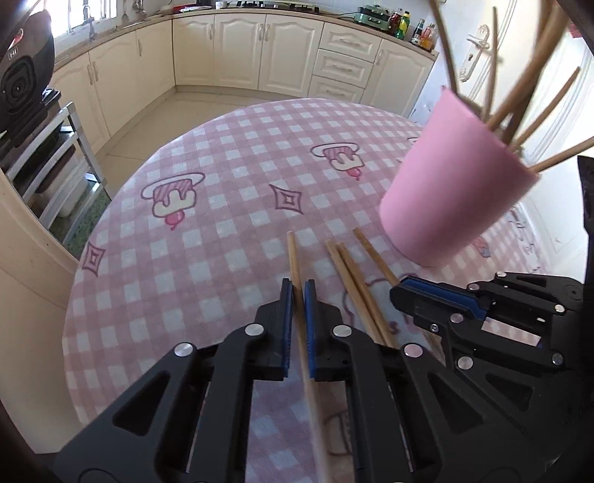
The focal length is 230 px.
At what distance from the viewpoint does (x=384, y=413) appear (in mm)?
40

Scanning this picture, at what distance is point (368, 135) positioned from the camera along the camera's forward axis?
0.779ft

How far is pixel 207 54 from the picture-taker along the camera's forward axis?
1286 millimetres

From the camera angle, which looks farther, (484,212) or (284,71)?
(284,71)

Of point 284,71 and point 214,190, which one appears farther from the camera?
point 284,71

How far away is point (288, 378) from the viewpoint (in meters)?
0.100

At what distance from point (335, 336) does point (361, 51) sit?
66.90 inches

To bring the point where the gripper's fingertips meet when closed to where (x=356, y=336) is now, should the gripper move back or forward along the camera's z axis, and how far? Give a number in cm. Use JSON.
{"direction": "back", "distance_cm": 5.7}

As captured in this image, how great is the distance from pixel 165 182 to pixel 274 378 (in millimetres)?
158

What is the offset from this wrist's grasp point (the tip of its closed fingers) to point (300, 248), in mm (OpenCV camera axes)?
(1, -23, 15)

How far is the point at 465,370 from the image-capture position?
56mm

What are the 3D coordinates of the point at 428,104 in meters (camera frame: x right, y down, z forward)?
(0.699, -0.671, 0.960)

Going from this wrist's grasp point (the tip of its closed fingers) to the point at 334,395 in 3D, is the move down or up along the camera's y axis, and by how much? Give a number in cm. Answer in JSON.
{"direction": "down", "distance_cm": 5.4}

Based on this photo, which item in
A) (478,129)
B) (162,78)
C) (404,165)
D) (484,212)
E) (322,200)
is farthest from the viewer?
(162,78)

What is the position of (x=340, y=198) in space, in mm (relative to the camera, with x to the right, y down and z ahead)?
(32, -24, 175)

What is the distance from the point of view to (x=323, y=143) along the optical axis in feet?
0.694

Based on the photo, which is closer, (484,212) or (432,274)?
(484,212)

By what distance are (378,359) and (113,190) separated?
1.358m

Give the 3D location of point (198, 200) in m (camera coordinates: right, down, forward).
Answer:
(-0.072, -0.020, 0.152)

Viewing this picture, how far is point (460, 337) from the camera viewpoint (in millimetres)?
73

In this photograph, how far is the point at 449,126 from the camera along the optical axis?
0.092m

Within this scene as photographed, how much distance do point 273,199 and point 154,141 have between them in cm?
143.7

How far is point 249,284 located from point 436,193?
119 millimetres

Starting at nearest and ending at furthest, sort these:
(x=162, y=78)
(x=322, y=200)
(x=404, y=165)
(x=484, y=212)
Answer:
(x=484, y=212)
(x=404, y=165)
(x=322, y=200)
(x=162, y=78)

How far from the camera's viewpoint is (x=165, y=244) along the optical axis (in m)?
0.129

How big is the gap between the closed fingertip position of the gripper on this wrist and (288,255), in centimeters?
2.2

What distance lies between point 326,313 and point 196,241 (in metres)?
0.092
